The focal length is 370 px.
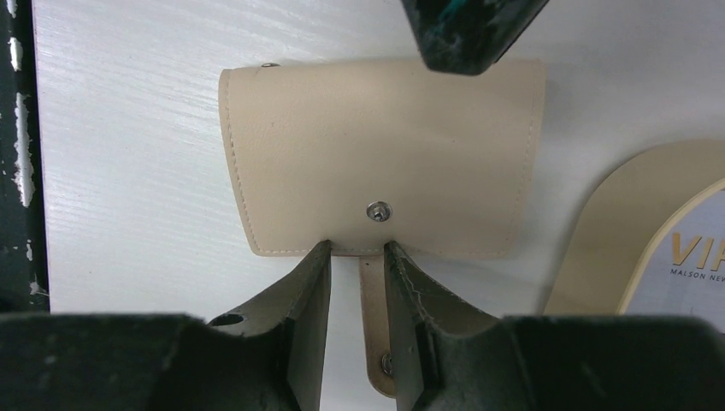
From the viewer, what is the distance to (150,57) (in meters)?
0.134

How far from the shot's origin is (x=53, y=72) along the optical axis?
0.449ft

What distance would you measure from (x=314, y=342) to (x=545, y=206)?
0.109 meters

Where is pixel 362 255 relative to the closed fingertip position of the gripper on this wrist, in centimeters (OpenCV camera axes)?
(0.2, 0.3, 0.1)

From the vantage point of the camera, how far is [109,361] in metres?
0.032

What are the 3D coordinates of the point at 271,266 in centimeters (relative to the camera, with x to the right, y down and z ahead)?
(-3.9, 2.6, 16.3)

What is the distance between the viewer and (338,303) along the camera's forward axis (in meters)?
0.168

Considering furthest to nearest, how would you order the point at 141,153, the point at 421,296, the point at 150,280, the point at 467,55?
the point at 150,280 → the point at 141,153 → the point at 421,296 → the point at 467,55

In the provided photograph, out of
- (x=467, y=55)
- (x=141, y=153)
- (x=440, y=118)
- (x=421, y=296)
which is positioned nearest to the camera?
(x=467, y=55)

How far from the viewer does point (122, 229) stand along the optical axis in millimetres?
159

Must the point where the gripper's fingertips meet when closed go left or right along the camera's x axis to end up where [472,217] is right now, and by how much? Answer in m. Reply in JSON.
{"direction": "right", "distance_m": 0.043}

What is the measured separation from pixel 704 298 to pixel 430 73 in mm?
136

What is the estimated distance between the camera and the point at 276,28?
130 mm

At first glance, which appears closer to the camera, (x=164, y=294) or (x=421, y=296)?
(x=421, y=296)

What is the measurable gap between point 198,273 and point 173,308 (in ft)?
0.079

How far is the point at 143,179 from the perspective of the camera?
0.150 meters

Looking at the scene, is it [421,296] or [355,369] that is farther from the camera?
[355,369]

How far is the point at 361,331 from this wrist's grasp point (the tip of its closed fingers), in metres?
0.048

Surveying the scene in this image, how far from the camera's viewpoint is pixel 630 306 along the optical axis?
0.465ft

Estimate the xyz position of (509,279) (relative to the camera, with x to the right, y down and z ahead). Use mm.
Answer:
(65, 32, 161)

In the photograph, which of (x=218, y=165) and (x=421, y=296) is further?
(x=218, y=165)

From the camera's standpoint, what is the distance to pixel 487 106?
0.391 feet

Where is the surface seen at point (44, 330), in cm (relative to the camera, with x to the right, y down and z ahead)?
(-2.9, 1.1, 3.3)

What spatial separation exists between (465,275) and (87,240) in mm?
166

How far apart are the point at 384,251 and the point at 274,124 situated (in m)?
0.063

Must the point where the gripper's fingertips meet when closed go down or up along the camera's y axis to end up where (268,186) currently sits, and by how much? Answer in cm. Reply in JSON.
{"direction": "up", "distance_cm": 2.4}

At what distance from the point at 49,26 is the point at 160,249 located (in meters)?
0.092
